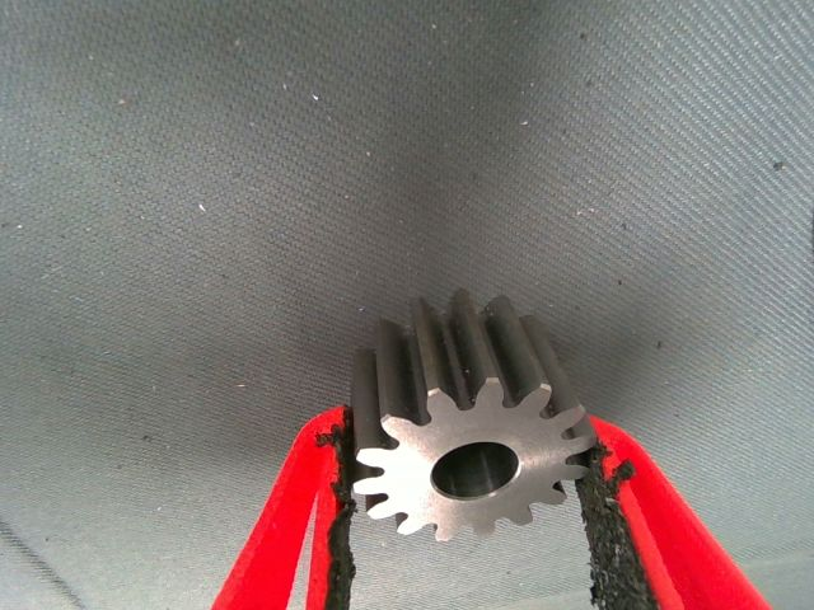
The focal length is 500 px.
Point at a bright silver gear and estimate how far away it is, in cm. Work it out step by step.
Location: (471, 422)
Opposite edges: (355, 441), (570, 389)
Size in pixels = √((570 − 355)² + (441 − 389)²) = 221 px
Physical size ≈ 3.5 cm
Depth = focal length × physical size / size in pixels = 500 × 3.5 / 221 = 7.9 cm
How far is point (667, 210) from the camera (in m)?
0.087
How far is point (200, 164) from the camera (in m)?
0.073
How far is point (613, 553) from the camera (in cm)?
7.6
